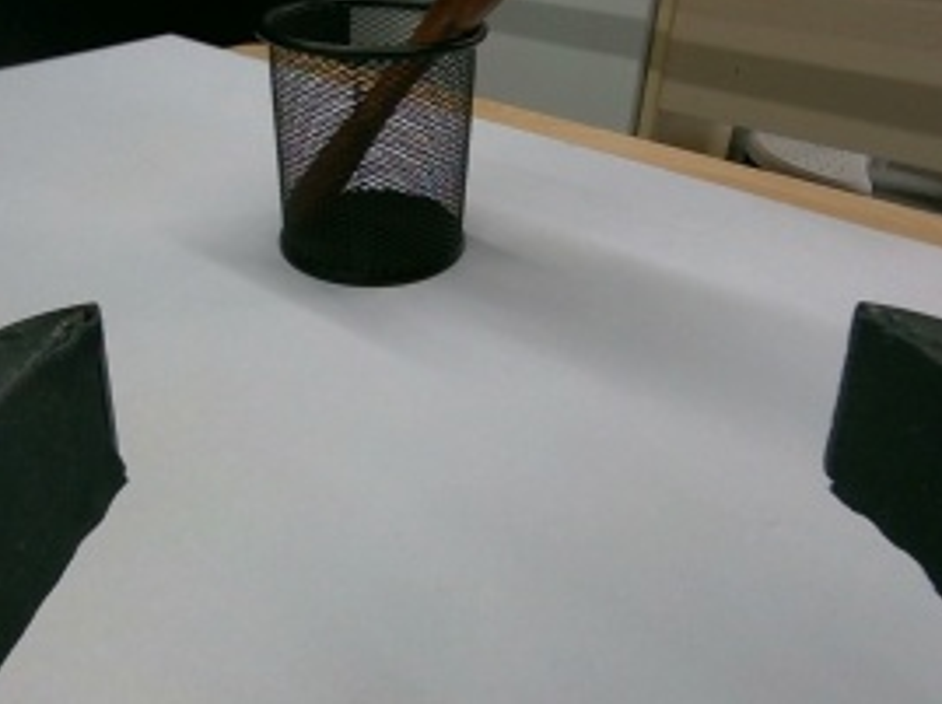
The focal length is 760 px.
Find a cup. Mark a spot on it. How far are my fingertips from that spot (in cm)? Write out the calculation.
Where the fingertips would meet: pixel (460, 327), depth ~ 11.2 cm
Cup: pixel (372, 92), depth ~ 27.0 cm
Forward = object depth - fingertip depth = 27.0 - 11.2 = 15.8 cm
Right of the fingertips ~ -1.9 cm
Down from the fingertips ~ -7.4 cm
Distance = sqrt(forward**2 + right**2 + down**2) = sqrt(15.8**2 + (-1.9)**2 + (-7.4)**2) = 17.6 cm
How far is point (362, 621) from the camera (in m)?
0.178
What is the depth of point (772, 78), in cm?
133.7
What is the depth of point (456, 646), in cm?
17.3
